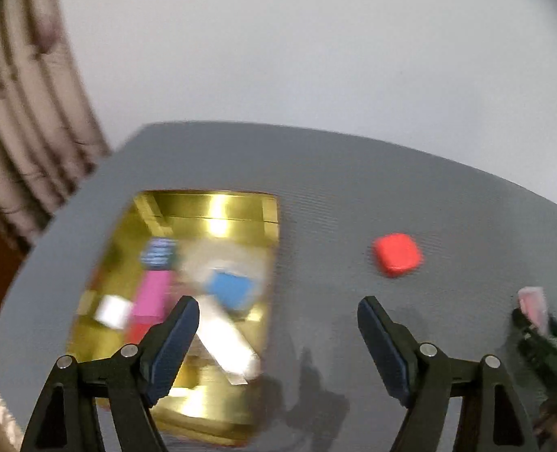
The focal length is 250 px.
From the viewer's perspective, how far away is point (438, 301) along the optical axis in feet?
0.71

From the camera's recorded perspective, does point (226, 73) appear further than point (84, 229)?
Yes

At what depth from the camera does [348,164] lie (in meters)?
0.36

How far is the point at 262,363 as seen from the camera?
190 mm

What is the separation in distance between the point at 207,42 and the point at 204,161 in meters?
0.23

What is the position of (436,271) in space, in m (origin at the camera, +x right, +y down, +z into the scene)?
(0.177, 0.050, 0.239)

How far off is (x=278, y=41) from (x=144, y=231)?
34.4cm

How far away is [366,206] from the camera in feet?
1.00

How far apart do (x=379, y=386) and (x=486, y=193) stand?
0.36m

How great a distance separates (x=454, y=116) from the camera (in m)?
0.32

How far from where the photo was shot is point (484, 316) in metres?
0.20

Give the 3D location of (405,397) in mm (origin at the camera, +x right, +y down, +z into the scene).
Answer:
(39, 52, 57)

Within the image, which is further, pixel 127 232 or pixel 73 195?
pixel 73 195

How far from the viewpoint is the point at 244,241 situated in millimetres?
269

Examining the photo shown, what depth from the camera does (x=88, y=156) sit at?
0.56m

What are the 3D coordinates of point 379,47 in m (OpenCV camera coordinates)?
(0.151, -0.270, 0.287)

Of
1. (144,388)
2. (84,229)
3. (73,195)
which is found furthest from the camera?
(73,195)

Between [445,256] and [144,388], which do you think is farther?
[445,256]

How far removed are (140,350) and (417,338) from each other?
0.735ft

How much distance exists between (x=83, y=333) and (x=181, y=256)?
0.451 ft

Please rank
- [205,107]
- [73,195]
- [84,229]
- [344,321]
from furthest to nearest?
[205,107], [73,195], [84,229], [344,321]

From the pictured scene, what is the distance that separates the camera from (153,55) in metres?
0.38

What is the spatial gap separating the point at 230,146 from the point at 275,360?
33.5 cm
